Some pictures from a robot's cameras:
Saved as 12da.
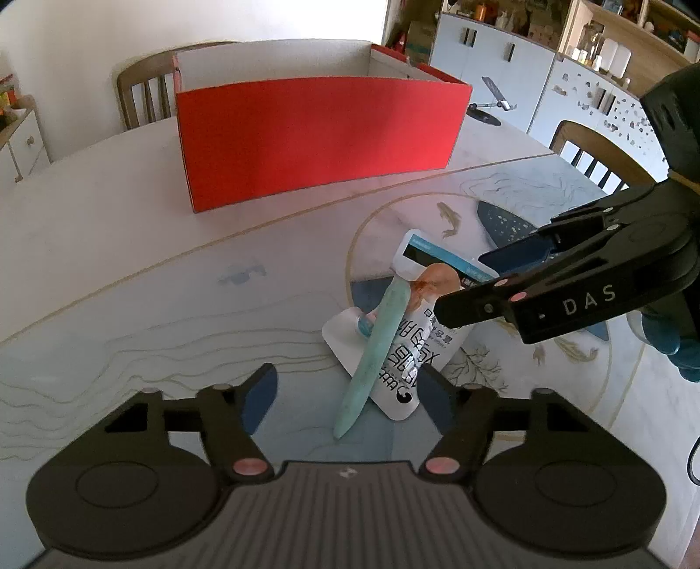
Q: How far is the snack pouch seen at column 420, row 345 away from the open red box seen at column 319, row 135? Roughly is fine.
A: 18 centimetres
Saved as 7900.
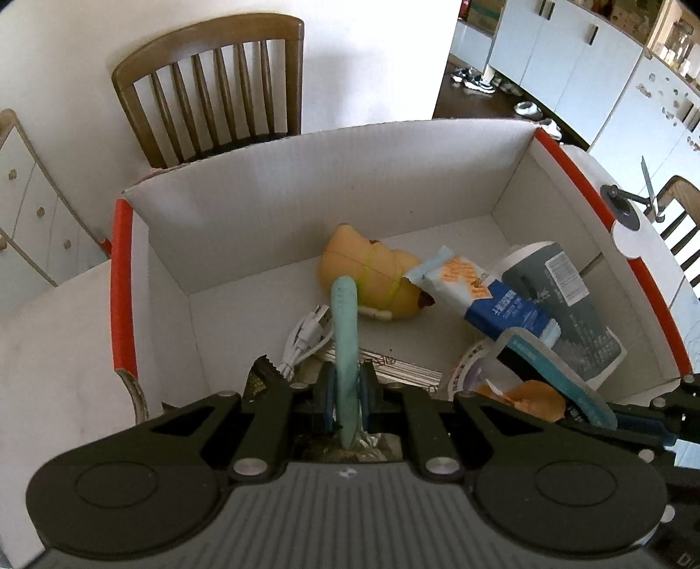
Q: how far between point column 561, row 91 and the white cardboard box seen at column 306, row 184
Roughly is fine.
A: 212 centimetres
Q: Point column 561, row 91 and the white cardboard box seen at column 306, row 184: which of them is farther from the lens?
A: point column 561, row 91
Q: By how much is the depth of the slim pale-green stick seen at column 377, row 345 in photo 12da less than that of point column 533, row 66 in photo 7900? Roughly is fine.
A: 127 centimetres
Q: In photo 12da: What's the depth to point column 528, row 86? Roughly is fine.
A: 149 centimetres
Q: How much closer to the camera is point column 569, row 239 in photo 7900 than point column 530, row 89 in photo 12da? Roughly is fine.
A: 132 centimetres
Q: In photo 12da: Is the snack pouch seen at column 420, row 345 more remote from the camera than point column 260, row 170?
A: no
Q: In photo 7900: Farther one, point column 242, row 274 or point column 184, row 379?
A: point column 242, row 274
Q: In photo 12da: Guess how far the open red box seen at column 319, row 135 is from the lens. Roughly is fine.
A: 24 centimetres
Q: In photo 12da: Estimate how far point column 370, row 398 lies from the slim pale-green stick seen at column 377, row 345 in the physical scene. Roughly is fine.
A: 3 centimetres
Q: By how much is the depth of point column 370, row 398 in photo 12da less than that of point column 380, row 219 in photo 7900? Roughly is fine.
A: 5 centimetres
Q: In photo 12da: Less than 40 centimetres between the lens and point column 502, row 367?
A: yes
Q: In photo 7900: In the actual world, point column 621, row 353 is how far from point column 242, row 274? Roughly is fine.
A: 26 centimetres
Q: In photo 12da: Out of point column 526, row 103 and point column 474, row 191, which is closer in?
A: point column 474, row 191
